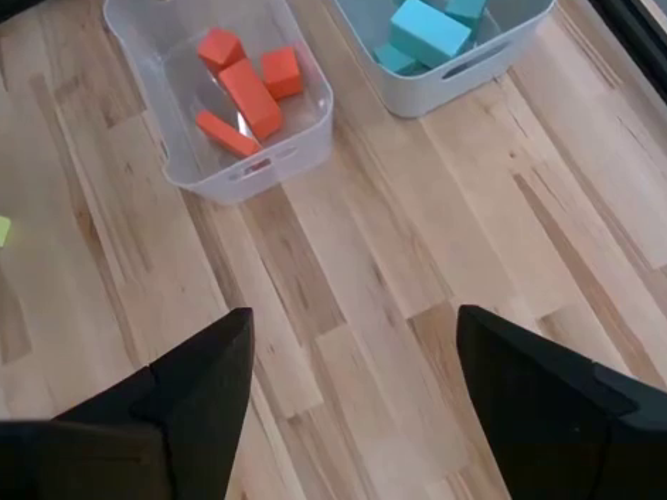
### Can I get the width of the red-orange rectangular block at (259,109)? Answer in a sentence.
The breadth of the red-orange rectangular block at (259,109) is about 3.0cm.

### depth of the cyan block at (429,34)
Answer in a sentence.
The range from the camera to the cyan block at (429,34) is 37.3cm.

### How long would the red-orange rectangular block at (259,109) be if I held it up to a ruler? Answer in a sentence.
At full length, the red-orange rectangular block at (259,109) measures close to 6.7cm.

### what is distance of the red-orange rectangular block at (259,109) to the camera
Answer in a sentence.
From where the picture was taken, the red-orange rectangular block at (259,109) is about 39.6cm away.

